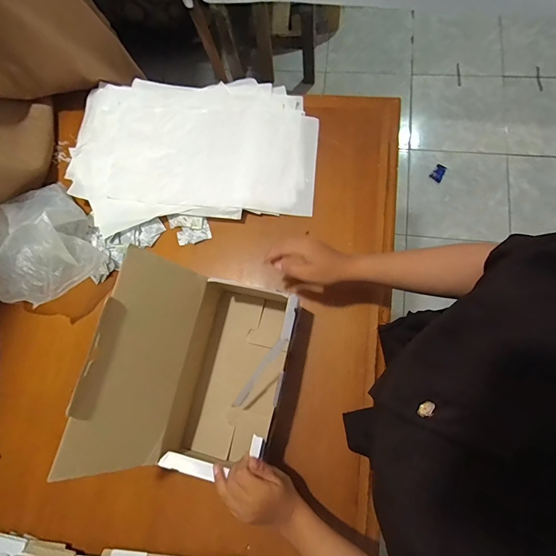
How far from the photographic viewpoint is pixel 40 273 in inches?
22.22

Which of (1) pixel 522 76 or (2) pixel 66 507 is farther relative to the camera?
(1) pixel 522 76

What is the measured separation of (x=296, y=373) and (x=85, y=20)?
75.8cm

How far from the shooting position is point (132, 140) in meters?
0.685

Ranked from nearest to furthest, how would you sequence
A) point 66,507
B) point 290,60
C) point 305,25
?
1. point 66,507
2. point 305,25
3. point 290,60

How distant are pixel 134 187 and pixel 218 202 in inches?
6.58

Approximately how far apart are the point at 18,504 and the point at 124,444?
13.61 inches

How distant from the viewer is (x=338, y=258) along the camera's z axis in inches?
19.22

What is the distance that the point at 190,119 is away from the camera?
705mm

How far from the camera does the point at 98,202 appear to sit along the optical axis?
2.160 ft

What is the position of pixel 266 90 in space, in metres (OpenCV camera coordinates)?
(-0.024, -0.385, 0.703)

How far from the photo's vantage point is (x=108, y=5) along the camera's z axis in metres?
1.463

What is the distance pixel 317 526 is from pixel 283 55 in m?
1.663

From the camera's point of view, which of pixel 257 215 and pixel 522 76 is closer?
pixel 257 215

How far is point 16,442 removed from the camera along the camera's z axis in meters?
0.616

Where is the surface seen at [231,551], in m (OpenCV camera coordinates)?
(-0.072, 0.425, 0.530)

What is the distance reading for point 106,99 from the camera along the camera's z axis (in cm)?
70.8

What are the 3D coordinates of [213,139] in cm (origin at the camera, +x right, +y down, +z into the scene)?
(-13.0, -28.1, 69.7)

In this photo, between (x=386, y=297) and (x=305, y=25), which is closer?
(x=386, y=297)

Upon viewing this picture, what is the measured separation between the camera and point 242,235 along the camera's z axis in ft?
2.157

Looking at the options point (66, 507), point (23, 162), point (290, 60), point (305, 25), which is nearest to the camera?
point (66, 507)

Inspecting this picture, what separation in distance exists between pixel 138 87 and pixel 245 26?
2.885 ft

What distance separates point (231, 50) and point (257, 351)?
4.501 ft
